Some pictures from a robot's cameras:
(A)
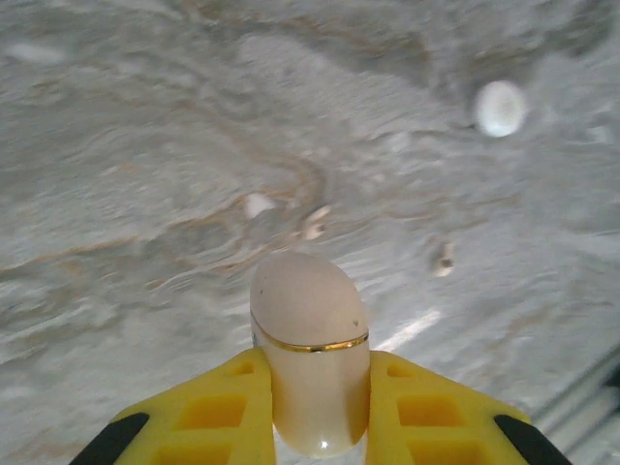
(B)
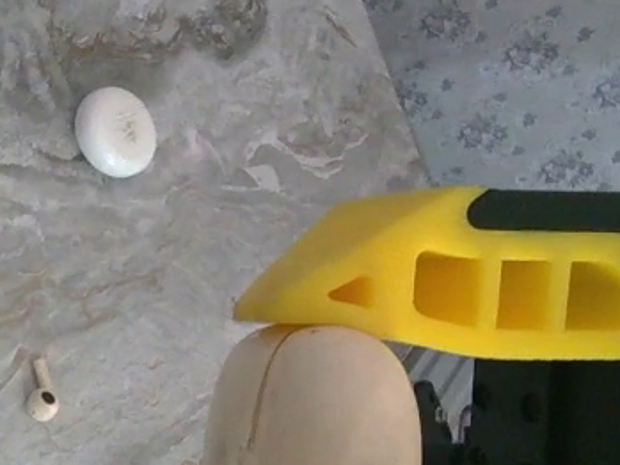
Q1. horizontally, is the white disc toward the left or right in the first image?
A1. right

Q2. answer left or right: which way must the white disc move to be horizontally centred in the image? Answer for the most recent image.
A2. right

